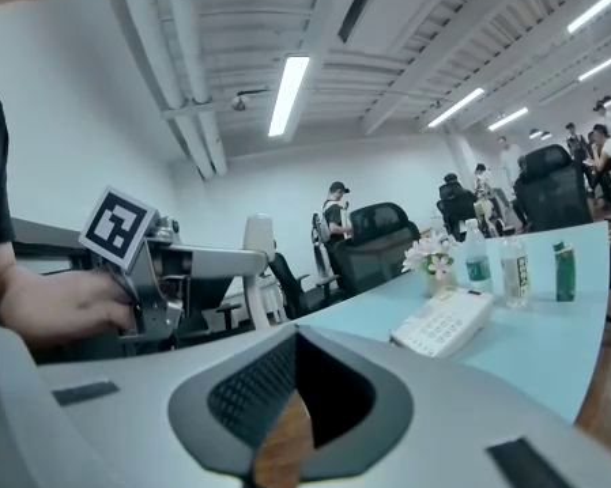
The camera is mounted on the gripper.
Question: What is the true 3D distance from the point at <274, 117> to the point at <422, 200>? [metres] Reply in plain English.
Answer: Approximately 3.17 m.

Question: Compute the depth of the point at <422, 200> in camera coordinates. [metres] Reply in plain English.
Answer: It's about 3.64 m away.

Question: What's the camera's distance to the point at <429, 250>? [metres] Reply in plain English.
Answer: Estimated at 0.58 m.

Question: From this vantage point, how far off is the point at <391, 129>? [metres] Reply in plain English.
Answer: I'd estimate 3.60 m.

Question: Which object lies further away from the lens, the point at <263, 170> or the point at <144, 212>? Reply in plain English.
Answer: The point at <263, 170>, by depth.

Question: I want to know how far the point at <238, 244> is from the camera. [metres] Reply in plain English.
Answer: Roughly 2.99 m.

